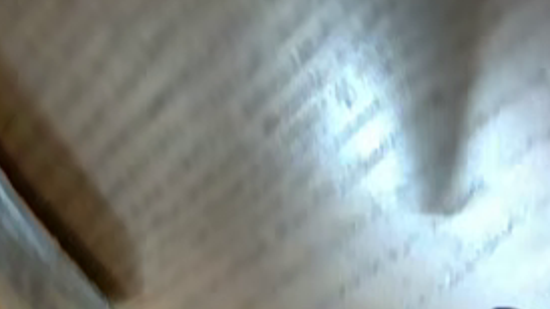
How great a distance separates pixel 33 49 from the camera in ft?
0.276

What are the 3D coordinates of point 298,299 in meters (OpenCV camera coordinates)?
(0.004, 0.026, 0.122)

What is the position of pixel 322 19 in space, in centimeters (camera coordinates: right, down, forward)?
(0.6, -1.7, 8.5)

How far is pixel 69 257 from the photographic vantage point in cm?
10.9

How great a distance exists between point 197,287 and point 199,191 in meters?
0.024

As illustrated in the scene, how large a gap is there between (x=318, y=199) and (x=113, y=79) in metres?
0.038

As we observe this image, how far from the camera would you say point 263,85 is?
90 mm

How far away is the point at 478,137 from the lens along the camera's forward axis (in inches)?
3.90

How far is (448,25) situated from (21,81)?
5.7 cm

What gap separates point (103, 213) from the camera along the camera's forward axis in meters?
0.105

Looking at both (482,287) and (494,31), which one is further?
(482,287)

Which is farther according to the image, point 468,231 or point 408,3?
point 468,231

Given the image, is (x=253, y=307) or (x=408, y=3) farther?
(x=253, y=307)

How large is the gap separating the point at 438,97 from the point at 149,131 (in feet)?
0.132

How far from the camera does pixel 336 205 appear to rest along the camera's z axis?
10.7cm

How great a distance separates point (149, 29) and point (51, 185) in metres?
0.034

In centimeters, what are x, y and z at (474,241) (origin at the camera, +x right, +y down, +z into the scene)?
(3.1, 1.4, 11.3)

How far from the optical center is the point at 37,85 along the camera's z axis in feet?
0.288

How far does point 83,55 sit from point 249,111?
0.025 metres

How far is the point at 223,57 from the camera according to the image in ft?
0.286

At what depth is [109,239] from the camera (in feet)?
0.359
